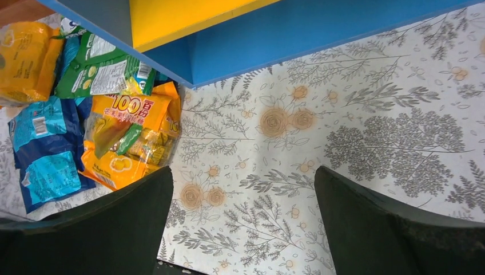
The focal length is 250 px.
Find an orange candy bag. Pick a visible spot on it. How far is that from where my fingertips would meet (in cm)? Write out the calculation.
Where the fingertips would meet: pixel (243, 170), depth ≈ 14.9 cm
Orange candy bag: pixel (132, 127), depth ≈ 36.8 cm
Forward = object depth − fingertip depth = 36.8 − 14.9 = 21.9 cm
Right of the fingertips ≈ -16.7 cm
Down from the fingertips ≈ -3.7 cm
Total distance = √(forward² + right² + down²) = √(21.9² + (-16.7)² + (-3.7)²) = 27.8 cm
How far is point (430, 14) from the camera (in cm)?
30.5
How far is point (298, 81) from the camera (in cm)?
35.3
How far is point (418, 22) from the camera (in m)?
0.311
